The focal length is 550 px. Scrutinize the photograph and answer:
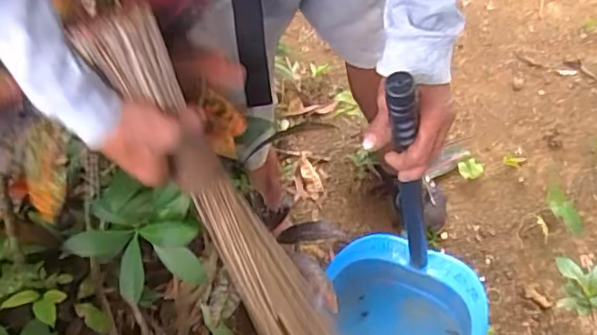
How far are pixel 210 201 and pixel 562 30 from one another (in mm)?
1244

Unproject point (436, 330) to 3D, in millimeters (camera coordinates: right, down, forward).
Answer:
(249, 295, 974)

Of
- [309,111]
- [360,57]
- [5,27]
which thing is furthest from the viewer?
[309,111]

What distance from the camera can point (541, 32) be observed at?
1467mm

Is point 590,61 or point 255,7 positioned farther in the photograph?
point 590,61

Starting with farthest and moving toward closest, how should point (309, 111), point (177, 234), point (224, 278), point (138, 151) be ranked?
point (309, 111) → point (224, 278) → point (177, 234) → point (138, 151)

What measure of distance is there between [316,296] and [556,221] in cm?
65.4

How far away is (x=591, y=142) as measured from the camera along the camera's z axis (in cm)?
128.3

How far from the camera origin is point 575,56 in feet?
4.619

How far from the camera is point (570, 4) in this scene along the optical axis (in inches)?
60.19

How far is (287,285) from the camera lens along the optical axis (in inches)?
27.81

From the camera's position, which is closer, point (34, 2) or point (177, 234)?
point (34, 2)

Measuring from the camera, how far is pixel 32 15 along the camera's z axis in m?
0.444

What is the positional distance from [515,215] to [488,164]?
5.54 inches

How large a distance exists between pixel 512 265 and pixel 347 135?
18.29 inches

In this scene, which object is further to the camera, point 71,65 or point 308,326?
point 308,326

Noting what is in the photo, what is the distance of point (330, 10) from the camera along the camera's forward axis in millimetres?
713

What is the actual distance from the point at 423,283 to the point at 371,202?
0.248 meters

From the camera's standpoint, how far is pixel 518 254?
1.122 metres

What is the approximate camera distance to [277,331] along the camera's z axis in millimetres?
727

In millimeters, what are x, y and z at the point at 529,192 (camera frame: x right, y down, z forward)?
(505, 56, 1193)

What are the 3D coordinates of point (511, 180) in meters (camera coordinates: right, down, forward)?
(0.477, 0.029, 1.222)

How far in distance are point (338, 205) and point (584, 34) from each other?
83.5 cm
